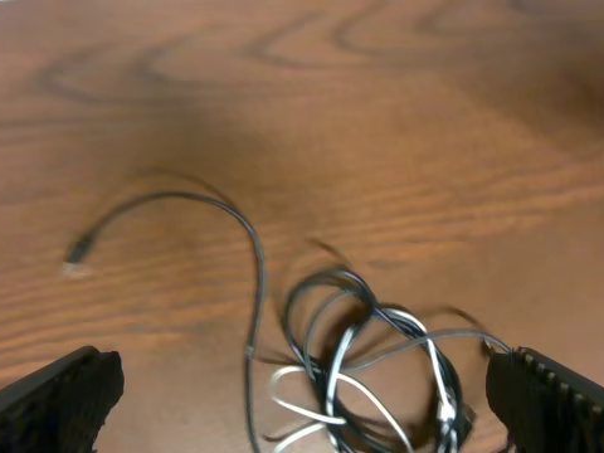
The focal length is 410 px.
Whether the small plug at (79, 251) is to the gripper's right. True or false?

False.

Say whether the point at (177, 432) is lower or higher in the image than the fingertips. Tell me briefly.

In the image, the point at (177, 432) appears lower than the fingertips.

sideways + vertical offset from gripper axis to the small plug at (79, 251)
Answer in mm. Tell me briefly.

Move the gripper 185mm left and 91mm down.

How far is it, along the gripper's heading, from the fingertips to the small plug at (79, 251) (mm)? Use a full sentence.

The along-axis distance from the fingertips to the small plug at (79, 251) works out to 218mm.

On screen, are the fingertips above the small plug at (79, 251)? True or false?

False.

